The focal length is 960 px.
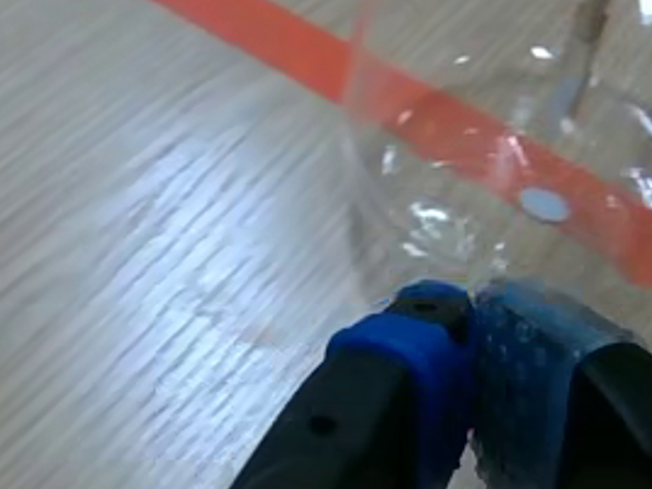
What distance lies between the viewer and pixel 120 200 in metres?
0.219

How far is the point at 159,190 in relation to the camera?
221 mm

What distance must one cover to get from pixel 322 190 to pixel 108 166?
49 mm

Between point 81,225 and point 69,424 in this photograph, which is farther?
point 81,225

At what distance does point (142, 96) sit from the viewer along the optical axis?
23.8 cm

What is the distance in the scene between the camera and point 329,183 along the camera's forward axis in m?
0.224

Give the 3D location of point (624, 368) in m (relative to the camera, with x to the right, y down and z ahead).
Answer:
(0.035, 0.015, 0.110)

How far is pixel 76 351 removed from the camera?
0.197m

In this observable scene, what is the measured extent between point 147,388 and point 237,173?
0.188ft

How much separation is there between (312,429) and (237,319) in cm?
9.9

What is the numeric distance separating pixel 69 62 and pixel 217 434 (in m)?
0.109

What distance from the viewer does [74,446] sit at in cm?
18.5

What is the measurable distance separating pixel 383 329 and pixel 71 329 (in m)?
0.095

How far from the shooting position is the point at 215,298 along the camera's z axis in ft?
0.673

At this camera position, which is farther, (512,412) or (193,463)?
(193,463)

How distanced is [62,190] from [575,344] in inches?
5.51

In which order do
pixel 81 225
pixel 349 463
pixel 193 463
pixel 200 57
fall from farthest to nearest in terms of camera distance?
1. pixel 200 57
2. pixel 81 225
3. pixel 193 463
4. pixel 349 463

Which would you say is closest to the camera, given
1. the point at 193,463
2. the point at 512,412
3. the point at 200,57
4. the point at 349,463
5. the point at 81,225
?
the point at 349,463

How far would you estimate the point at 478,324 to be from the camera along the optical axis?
13.6 cm

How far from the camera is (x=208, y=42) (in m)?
0.249

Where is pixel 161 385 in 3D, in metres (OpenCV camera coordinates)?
(-0.033, 0.028, 0.193)

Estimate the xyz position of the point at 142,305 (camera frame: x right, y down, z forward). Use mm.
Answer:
(-38, 13, 204)

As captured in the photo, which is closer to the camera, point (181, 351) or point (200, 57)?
point (181, 351)
